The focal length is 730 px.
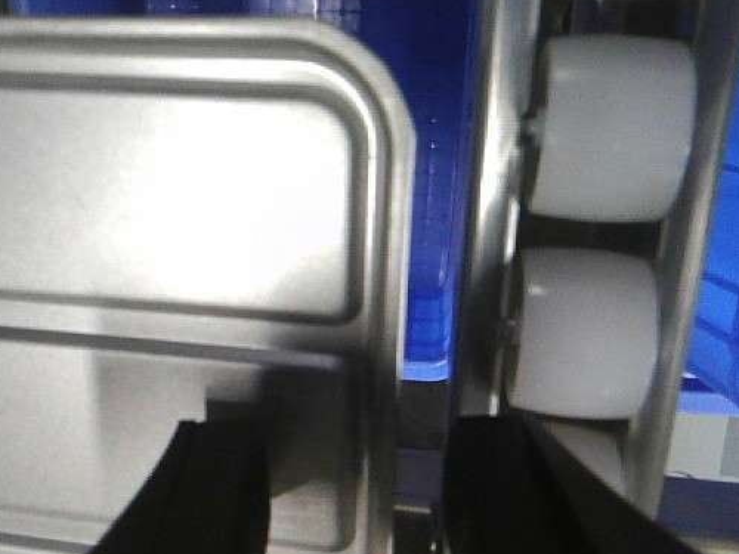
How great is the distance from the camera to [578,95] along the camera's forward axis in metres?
0.11

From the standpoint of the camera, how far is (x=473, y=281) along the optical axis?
12.8cm

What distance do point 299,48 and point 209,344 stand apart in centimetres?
5.4

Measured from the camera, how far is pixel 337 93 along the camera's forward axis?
4.10 inches

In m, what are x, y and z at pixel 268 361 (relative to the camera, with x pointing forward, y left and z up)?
(0.124, 0.018, -0.015)

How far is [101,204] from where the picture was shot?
4.62 inches

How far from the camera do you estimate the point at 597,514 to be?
0.266 feet

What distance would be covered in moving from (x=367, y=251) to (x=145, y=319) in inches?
1.67

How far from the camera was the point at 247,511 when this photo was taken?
3.57 inches

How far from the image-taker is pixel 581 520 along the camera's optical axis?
0.262 ft

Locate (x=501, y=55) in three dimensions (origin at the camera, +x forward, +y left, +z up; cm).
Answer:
(11.5, -2.1, 3.5)

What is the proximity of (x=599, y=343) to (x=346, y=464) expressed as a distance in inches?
1.91

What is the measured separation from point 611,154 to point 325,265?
1.94 inches

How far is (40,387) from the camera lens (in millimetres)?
133

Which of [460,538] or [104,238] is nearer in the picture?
[460,538]

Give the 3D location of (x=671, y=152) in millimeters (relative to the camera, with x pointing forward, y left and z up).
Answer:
(117, -48, 20)

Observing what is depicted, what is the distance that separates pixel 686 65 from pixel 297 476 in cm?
9.4

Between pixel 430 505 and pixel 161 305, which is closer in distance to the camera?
pixel 161 305

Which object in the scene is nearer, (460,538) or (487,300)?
(460,538)

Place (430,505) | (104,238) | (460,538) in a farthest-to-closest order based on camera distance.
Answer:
(430,505) > (104,238) > (460,538)

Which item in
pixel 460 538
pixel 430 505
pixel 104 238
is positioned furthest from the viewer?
pixel 430 505

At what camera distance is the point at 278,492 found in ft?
0.42
